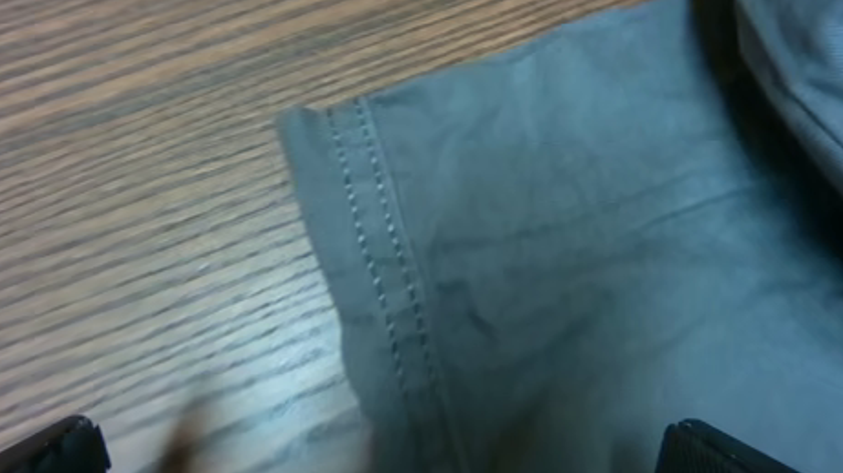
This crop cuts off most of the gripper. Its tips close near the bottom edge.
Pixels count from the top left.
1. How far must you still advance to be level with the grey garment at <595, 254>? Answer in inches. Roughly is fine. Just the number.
2
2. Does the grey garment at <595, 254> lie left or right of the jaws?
right
